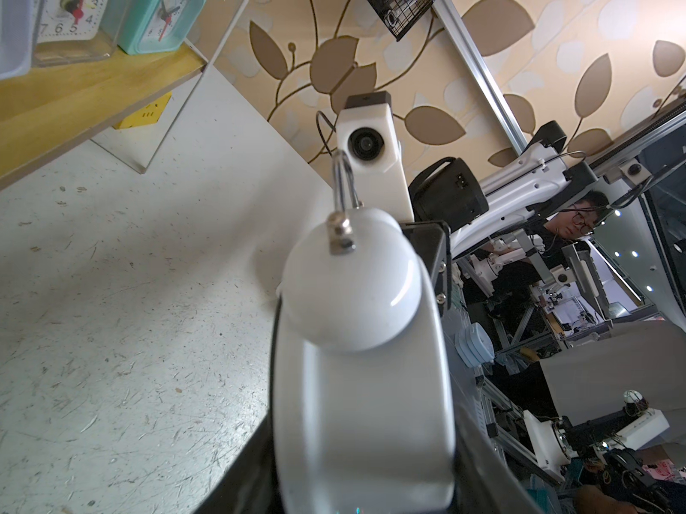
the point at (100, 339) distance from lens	27.1 cm
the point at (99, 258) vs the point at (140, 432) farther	The point at (99, 258)
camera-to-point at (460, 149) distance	70.1 cm
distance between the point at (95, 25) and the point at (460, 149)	69.2 cm
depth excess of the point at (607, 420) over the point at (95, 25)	53.9 cm
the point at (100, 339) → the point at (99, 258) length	7.6 cm
